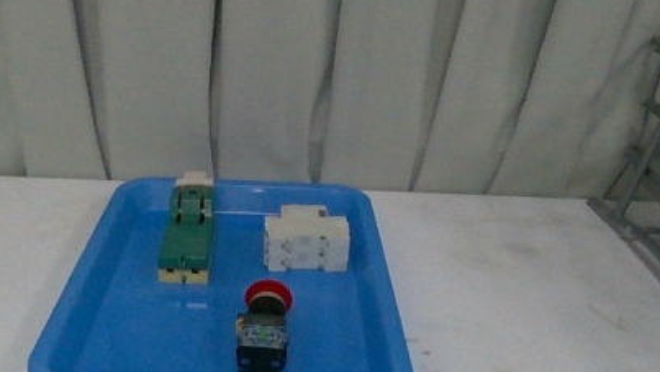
The green-topped block — depth (centimeters)? 60.1 centimetres.
Which of the white component and the button is at the greater distance from the camera? The white component.
What's the distance between the green-topped block at column 185, row 230 and the button at column 264, row 325 (centimeters)? 16.1 centimetres.
I'm curious how wide the green-topped block is. (in centimeters) 4.5 centimetres.
Judging by the image, how wide do you think the white component is (centimeters)? 7.7 centimetres.
